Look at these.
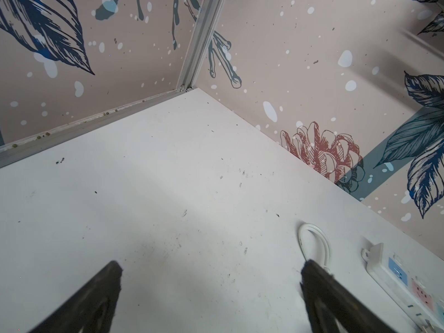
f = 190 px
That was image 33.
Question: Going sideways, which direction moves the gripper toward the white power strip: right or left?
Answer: right

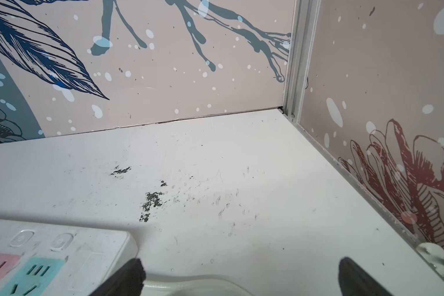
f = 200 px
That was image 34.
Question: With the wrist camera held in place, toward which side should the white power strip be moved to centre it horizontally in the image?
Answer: right

